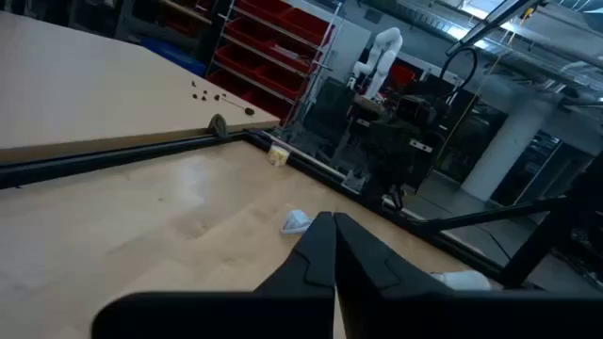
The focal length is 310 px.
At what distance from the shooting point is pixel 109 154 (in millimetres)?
421

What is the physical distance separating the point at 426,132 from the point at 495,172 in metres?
4.873

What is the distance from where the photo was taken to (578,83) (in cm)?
400.8

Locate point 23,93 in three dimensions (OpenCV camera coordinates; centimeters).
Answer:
(-45.1, -12.6, 48.5)

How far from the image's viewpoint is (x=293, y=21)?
10.678 ft

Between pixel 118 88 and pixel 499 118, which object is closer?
pixel 118 88

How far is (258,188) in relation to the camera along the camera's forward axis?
57.4 centimetres

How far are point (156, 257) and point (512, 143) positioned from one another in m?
5.425

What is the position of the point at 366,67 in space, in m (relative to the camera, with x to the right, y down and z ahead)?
(0.528, -0.875, 2.548)

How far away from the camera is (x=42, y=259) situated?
0.250m

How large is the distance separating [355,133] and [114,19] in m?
3.154

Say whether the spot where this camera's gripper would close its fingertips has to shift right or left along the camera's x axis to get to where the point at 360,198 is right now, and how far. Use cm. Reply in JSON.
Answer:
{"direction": "right", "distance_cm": 12.7}

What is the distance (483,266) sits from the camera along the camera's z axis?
701 mm

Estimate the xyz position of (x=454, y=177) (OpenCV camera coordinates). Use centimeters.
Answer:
(245.9, 9.2, 495.6)

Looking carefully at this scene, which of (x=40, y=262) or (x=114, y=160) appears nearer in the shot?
(x=40, y=262)

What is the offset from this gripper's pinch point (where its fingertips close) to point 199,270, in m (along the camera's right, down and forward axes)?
(-0.121, 0.086, 0.213)

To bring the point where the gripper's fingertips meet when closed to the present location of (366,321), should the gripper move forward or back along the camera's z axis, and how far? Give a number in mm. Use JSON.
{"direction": "back", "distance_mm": 44}

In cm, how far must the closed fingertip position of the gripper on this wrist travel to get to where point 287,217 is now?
38.6

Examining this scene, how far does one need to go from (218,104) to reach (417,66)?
4.009 m

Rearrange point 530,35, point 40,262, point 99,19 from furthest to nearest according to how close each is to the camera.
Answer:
1. point 530,35
2. point 99,19
3. point 40,262

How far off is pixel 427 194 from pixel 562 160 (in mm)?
2339

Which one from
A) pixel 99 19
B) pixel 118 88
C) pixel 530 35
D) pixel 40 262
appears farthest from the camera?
pixel 530 35

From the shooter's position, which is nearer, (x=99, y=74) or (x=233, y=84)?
(x=99, y=74)

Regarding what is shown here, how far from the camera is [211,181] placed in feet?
1.698

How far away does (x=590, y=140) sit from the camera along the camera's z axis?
4.428 m

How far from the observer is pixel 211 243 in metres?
0.372

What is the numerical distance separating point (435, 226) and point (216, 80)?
3304mm
